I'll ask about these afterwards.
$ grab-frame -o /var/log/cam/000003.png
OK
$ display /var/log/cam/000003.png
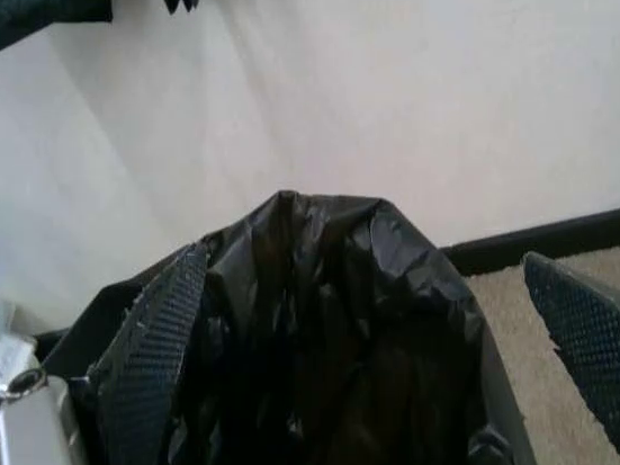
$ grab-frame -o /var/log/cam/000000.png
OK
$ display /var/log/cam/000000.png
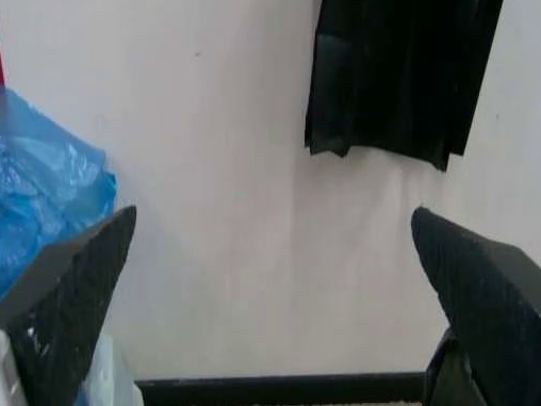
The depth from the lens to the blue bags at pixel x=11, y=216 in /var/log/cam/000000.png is 15.0 in.
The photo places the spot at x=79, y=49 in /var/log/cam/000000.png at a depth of 19.1 in.
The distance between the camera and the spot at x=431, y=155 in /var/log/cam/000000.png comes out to 22.4 in.
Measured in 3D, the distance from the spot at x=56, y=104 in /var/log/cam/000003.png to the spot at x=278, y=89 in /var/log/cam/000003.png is 10.5 in.
